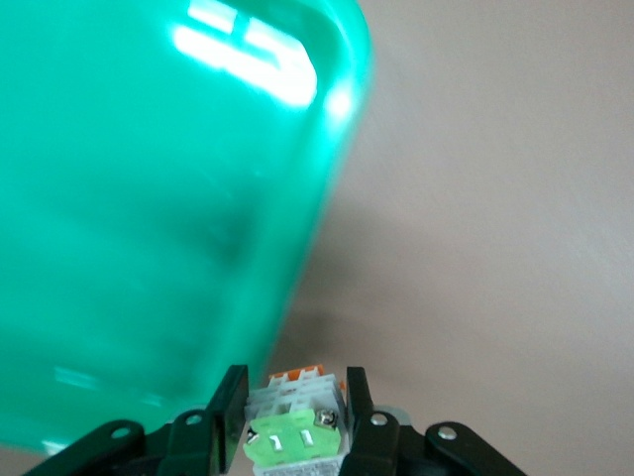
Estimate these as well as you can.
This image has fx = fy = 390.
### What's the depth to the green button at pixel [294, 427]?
About 14.4 cm from the camera.

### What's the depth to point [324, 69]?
About 18.3 cm from the camera.

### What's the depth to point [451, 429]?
About 10.8 cm from the camera.

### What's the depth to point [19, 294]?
About 20.4 cm from the camera.

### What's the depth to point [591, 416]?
About 25.6 cm from the camera.

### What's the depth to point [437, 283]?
About 22.3 cm from the camera.

